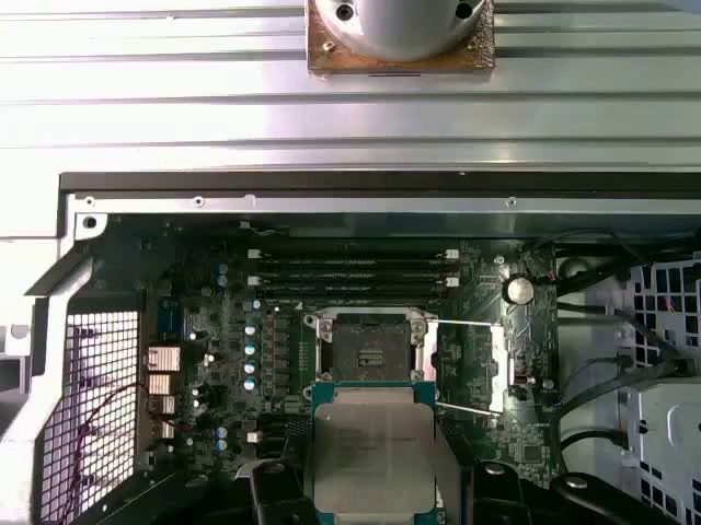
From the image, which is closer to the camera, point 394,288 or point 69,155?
point 394,288

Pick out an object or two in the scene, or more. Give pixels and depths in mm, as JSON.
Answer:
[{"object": "cpu cover", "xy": [473, 366], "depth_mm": 331}]

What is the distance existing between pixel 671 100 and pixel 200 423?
0.457 metres

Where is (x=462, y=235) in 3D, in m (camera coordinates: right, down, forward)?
(0.087, -0.024, 0.332)

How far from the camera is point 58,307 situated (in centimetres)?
20.7

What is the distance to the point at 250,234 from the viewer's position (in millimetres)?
332

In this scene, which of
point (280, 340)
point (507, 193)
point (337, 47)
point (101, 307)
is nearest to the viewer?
point (507, 193)

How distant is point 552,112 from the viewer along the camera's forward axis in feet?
1.181

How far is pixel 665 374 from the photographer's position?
25.9 cm

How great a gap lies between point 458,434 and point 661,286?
0.255 meters

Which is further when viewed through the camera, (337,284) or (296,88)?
(296,88)

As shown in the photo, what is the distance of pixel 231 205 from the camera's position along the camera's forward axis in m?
0.192

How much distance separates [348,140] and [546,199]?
0.688 feet

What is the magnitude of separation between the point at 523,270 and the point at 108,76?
1.258 ft

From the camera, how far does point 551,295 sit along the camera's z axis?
33.4cm

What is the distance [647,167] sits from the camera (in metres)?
0.351

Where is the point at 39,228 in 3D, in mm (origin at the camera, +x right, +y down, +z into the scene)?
(-139, -18, 194)

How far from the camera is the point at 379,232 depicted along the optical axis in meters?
0.318
